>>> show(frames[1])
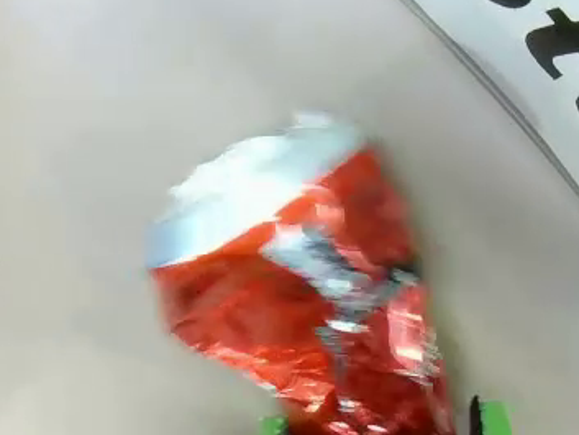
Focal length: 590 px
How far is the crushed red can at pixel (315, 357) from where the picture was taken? about 10.8 cm
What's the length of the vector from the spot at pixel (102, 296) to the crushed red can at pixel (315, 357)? about 7.8 cm
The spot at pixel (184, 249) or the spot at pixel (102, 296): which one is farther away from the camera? the spot at pixel (102, 296)
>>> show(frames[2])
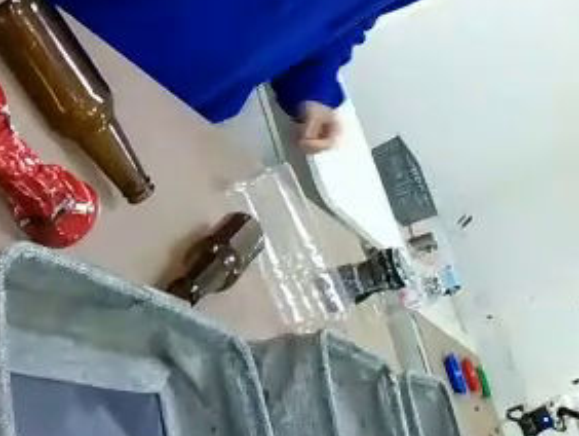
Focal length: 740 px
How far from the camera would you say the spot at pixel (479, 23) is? about 292.5 cm
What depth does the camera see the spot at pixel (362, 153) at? about 196.2 cm
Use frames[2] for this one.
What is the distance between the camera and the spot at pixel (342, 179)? about 155.1 cm
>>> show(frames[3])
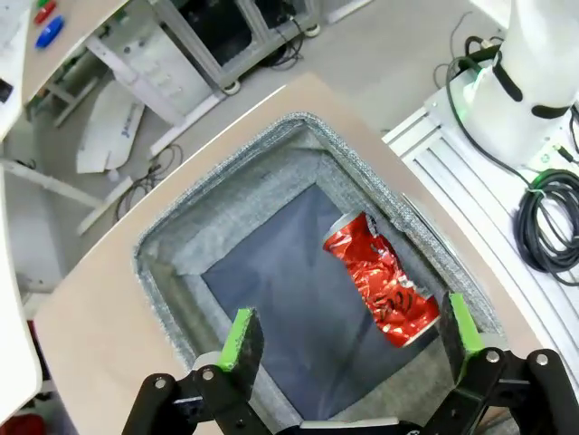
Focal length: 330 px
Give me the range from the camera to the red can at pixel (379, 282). about 26.9 cm
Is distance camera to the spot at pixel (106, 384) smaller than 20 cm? no
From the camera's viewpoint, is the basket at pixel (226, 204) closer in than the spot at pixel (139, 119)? yes
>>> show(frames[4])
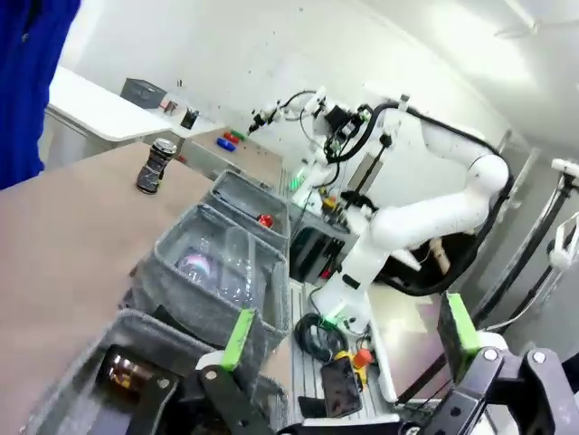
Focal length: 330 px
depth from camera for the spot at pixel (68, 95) about 103.5 cm
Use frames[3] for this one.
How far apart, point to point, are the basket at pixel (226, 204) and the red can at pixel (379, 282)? about 17.1 cm
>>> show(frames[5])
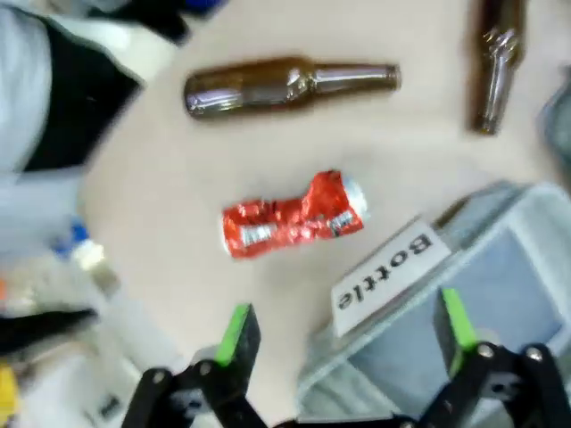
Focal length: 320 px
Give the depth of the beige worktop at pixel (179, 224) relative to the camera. about 34.8 cm
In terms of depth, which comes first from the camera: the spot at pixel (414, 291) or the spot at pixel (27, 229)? the spot at pixel (414, 291)
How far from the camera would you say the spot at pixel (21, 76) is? about 27.3 cm
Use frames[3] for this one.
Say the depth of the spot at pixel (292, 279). about 32.8 cm
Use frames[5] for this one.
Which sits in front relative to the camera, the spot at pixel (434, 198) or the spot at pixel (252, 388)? the spot at pixel (434, 198)
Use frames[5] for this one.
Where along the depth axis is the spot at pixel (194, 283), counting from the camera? about 35.1 cm
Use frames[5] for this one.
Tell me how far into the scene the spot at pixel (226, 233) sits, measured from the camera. about 27.6 cm
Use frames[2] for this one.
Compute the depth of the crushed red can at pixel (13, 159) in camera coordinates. about 43.8 cm
